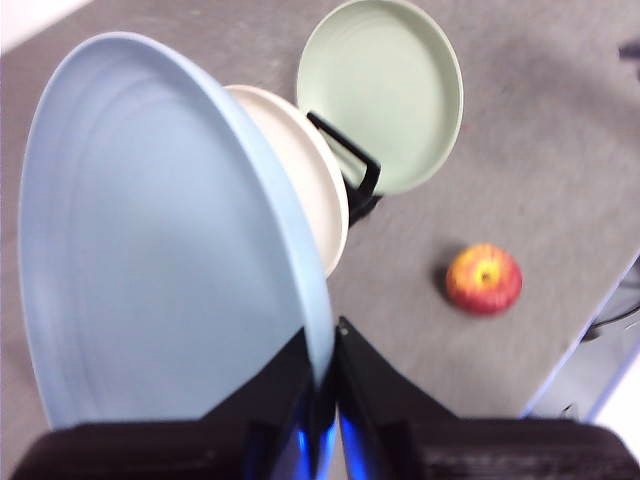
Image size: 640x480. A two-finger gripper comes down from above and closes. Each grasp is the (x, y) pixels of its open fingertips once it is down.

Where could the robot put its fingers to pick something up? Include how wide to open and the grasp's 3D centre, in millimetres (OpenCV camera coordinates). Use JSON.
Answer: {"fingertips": [[450, 253], [512, 314]], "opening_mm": 90, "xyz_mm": [167, 46, 496]}

